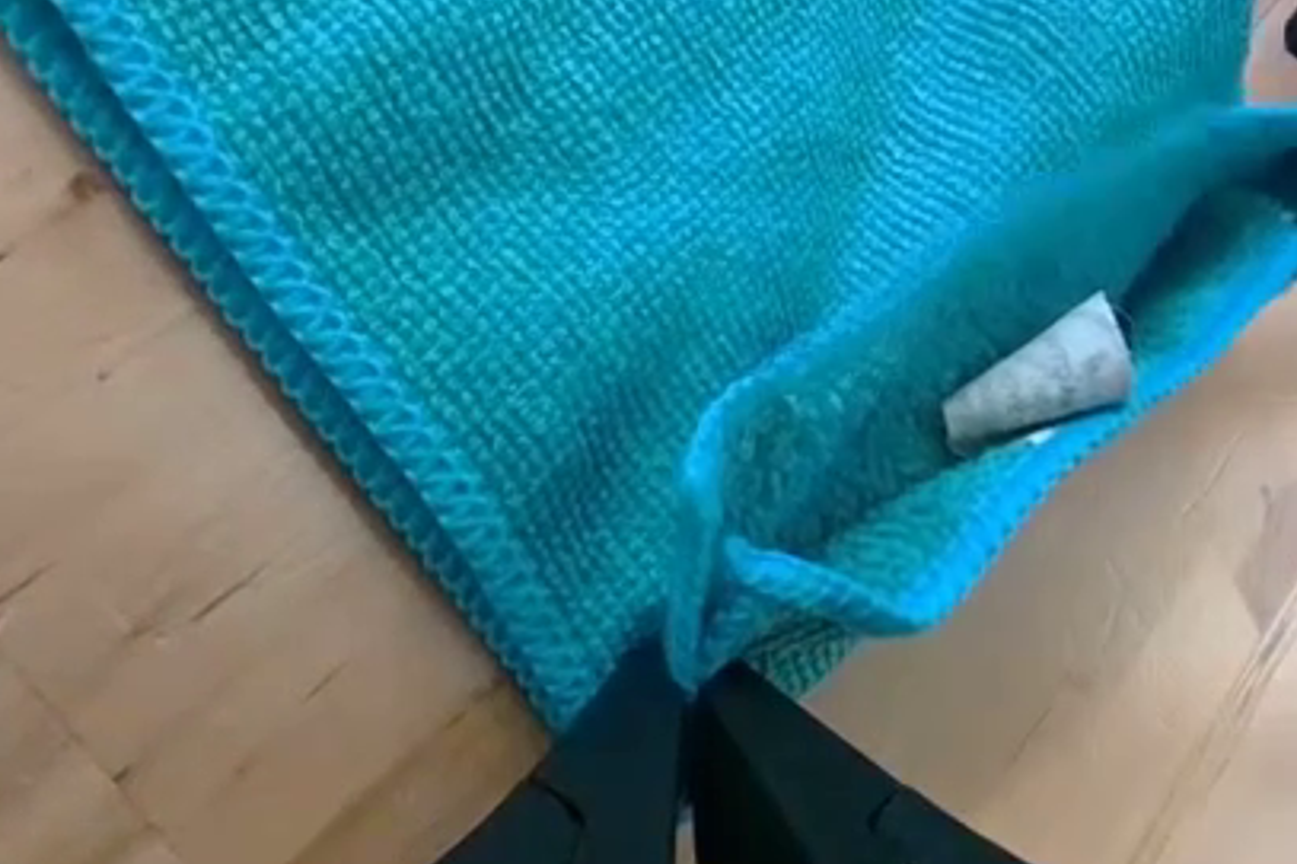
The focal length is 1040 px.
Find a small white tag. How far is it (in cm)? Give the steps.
Pixel: (1040, 374)
Endpoints: (944, 430), (1124, 340)
Span in pixels = √((1124 - 944)² + (430 - 340)²) = 201 px
Real span ≈ 2.5 cm
Depth = focal length × real span / span in pixels = 1040 × 2.5 / 201 = 12.9 cm
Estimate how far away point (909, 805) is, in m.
0.072
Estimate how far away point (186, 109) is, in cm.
9.1
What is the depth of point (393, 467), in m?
0.101
